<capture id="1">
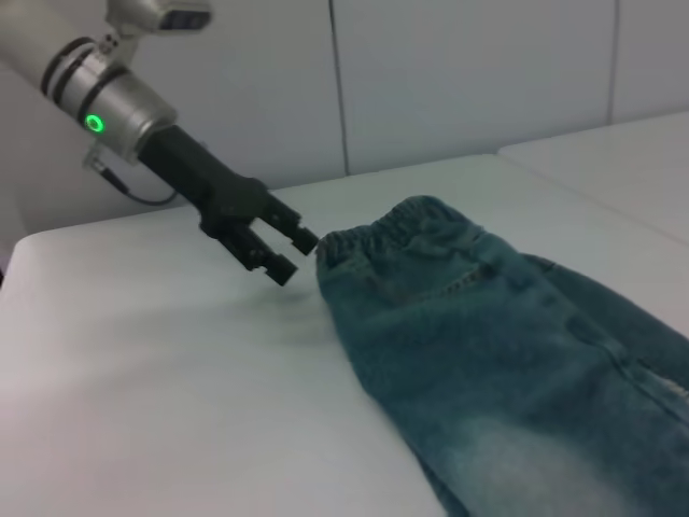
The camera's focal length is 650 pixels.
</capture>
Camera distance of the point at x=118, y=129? Approx. 45.1 cm
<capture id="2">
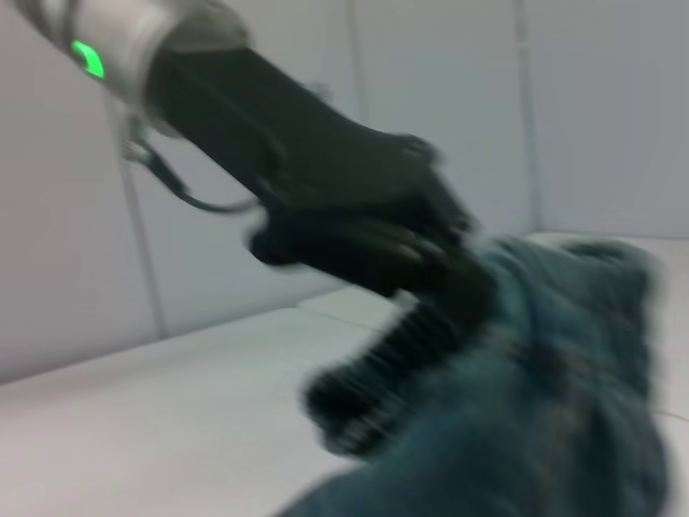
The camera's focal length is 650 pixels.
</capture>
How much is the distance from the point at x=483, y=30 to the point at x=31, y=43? Approx. 67.7 cm
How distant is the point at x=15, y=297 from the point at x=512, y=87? Approx. 82.9 cm
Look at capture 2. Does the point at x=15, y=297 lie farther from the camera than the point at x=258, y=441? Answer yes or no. Yes
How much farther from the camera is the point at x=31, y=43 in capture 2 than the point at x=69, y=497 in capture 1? 38.1 cm
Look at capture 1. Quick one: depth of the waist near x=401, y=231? Approx. 55.0 cm
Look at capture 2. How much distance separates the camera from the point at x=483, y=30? Approx. 107.0 cm
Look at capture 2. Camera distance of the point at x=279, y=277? Approx. 94.3 cm
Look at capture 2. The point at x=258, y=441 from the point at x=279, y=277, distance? Approx. 42.3 cm
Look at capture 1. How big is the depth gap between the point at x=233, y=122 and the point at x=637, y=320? Approx. 29.9 cm
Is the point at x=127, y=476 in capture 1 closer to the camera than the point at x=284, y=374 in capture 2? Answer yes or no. Yes
